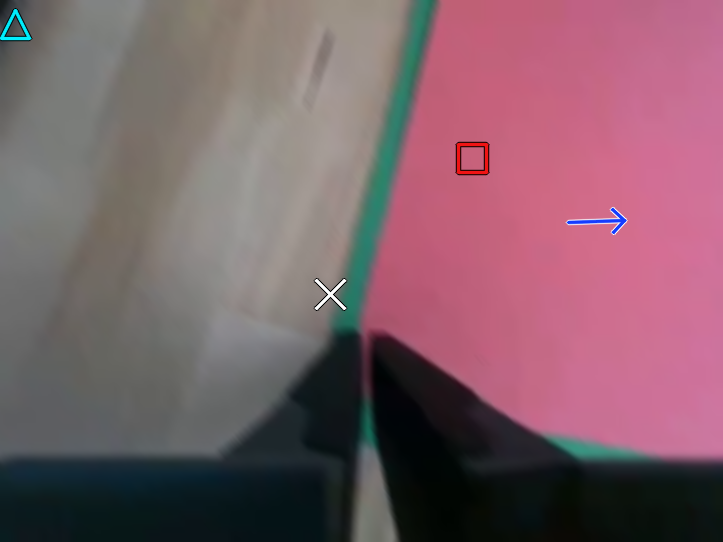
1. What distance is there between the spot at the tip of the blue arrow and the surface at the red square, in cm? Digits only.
4.3
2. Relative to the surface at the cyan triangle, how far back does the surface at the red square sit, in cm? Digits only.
3.3
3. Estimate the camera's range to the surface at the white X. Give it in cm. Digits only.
10.8
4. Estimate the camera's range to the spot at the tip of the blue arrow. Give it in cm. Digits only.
12.5
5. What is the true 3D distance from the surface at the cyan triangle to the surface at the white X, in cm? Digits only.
7.8
